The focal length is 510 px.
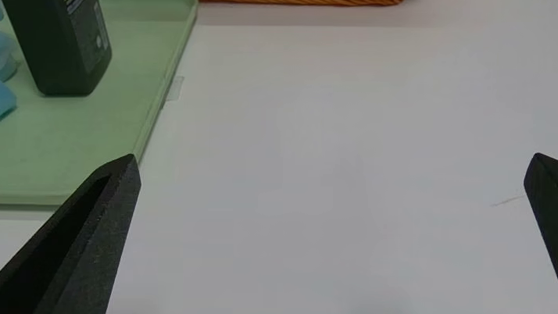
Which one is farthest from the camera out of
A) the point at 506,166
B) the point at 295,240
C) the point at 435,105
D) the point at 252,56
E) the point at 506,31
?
the point at 506,31

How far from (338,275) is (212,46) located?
0.238 m

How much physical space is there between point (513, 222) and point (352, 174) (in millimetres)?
87

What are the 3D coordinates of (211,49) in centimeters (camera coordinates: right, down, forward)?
(-5.2, -8.2, 40.0)

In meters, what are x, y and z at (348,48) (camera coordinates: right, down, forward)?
(0.055, -0.083, 0.400)

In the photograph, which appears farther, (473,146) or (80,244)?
(473,146)

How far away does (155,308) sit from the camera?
217 millimetres

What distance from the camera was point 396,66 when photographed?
37.7 centimetres

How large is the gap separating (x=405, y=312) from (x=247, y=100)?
183mm

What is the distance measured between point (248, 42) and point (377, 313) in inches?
10.23

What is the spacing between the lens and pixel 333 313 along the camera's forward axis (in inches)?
8.38

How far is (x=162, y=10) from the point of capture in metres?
0.447

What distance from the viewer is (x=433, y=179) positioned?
27.9 centimetres

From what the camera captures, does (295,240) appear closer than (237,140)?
Yes

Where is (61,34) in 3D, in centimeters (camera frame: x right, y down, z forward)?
(-13.1, -7.3, 31.2)

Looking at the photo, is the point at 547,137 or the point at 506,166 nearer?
the point at 506,166

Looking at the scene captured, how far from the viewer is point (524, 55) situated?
1.277 ft

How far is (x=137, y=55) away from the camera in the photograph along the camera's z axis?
0.386 meters

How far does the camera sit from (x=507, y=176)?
0.917ft

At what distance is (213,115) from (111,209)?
0.235 meters

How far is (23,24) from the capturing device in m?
0.308

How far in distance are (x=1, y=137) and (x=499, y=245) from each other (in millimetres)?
289

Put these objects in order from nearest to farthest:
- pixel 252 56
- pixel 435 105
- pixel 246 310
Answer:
pixel 246 310 < pixel 435 105 < pixel 252 56
